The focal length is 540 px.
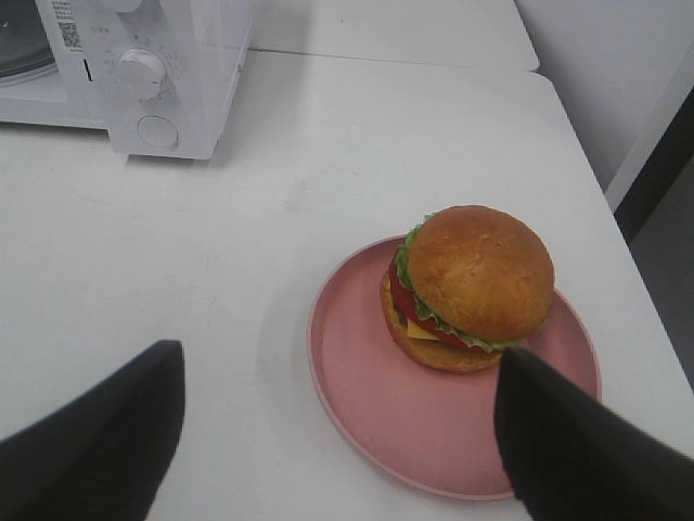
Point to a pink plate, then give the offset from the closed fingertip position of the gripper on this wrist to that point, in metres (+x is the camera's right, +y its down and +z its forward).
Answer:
[369,380], offset (0.014, 0.063, 0.246)

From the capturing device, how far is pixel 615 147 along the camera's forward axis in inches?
23.40

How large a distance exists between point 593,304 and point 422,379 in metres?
0.16

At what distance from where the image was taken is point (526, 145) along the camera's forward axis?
571mm

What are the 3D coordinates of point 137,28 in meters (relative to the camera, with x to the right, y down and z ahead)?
(-0.163, -0.164, 0.424)

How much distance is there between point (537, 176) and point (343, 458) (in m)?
0.34

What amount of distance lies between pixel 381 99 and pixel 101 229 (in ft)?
1.07

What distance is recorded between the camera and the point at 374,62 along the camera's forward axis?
2.196 ft

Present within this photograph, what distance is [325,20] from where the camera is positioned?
0.74 metres

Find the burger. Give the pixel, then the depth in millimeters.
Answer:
(477, 284), 325 millimeters

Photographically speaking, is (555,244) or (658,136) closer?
(555,244)

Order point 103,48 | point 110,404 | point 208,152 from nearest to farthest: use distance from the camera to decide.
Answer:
point 110,404 < point 103,48 < point 208,152

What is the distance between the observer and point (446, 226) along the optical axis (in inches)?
13.80

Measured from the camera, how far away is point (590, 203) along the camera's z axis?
20.28 inches

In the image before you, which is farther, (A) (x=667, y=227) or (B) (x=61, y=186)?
(A) (x=667, y=227)

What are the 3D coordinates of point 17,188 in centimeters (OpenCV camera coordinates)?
(-29.5, -4.7, 49.0)

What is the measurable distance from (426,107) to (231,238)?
280mm

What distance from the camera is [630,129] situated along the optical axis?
57.0 centimetres

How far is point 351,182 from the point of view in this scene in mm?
517
